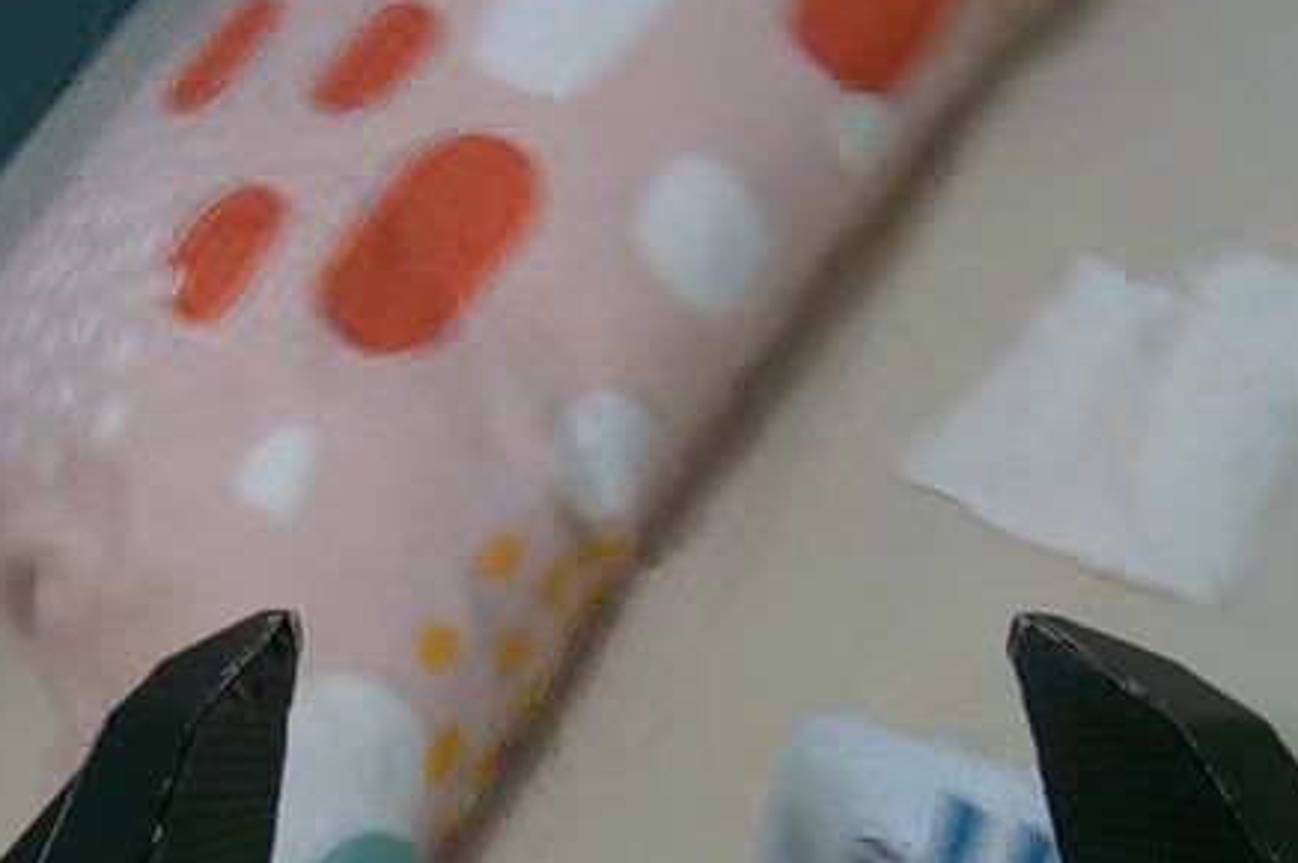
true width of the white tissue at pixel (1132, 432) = 8.2 cm
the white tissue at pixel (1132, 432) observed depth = 32.9 cm
